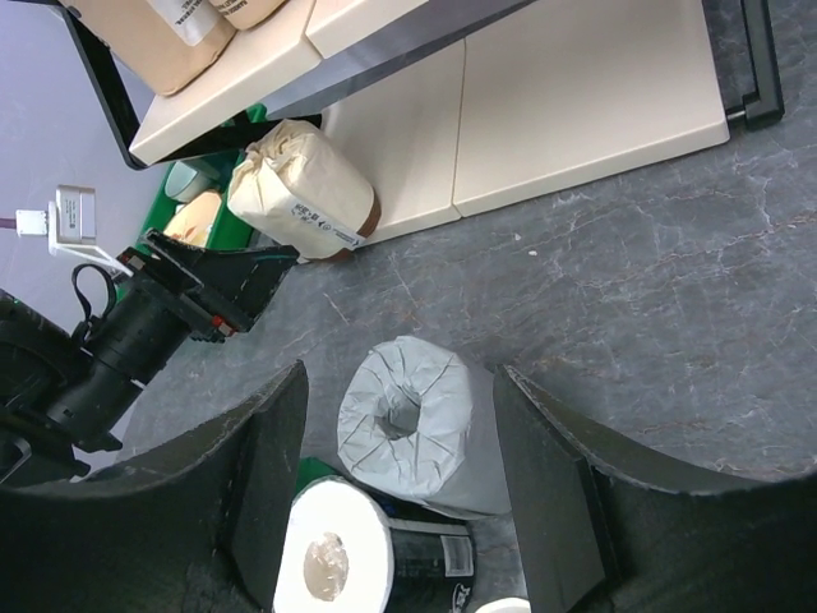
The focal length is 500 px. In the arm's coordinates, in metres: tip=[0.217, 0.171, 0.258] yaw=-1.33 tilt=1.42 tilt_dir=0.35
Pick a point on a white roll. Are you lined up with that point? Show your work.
White roll: at (332, 556)
Going straight down, the gripper lands at: (621, 493)
Offset right in the picture ≈ -0.155 m
Offset up in the picture ≈ -0.035 m
Picture right, in the arm's axes = (cos(yaw), sin(yaw)) = (cos(-1.33), sin(-1.33)) = (0.238, -0.971)
Picture up, in the arm's axes = (-sin(yaw), cos(yaw)) = (0.971, 0.238)
Move = offset right · picture right + offset up · picture up = -0.155 · (0.238, -0.971) + (-0.035) · (0.971, 0.238) = (-0.071, 0.142) m
New position = tip + move = (0.217, 0.171) + (-0.071, 0.142) = (0.146, 0.313) m
Distance to move = √((-0.071)² + 0.142²) = 0.159 m
Lined up (within 0.02 m)? 0.159 ≥ 0.02, so no
